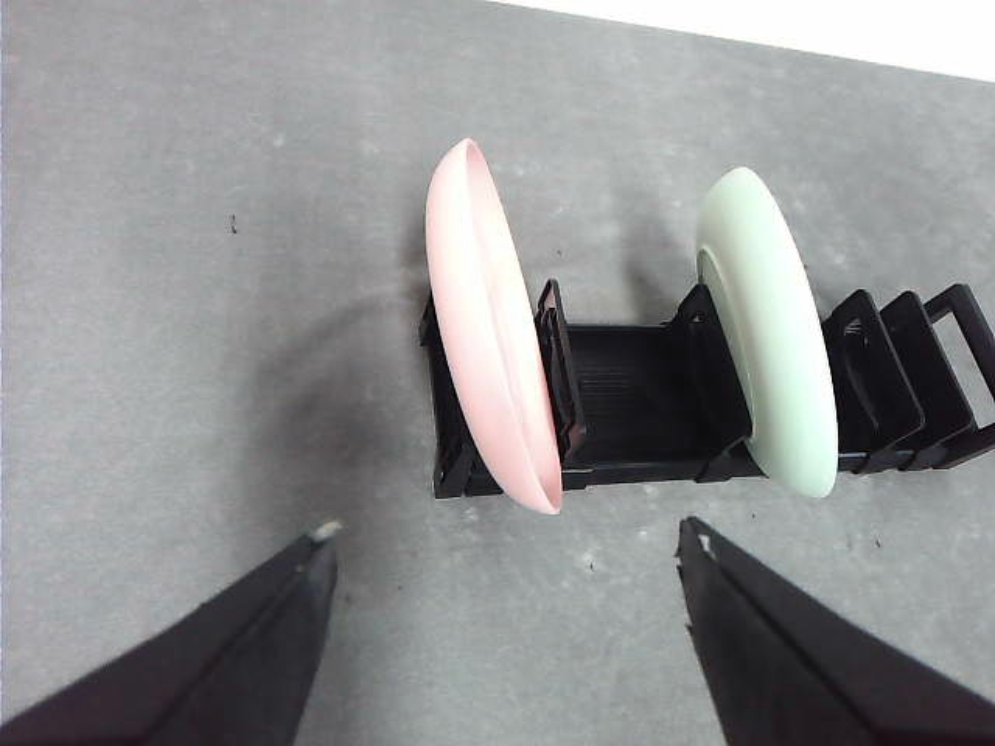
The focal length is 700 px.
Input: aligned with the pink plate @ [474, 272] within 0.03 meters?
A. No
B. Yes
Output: B.
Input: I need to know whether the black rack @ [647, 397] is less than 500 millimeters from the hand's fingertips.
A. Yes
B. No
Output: A.
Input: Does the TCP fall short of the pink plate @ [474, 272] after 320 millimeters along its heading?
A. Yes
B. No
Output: B.
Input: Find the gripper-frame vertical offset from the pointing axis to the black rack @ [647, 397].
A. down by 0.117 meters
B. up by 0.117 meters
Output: A.
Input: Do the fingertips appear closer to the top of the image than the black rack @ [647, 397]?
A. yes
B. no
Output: B.
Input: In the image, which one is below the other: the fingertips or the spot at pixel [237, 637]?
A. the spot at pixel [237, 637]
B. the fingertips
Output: A.
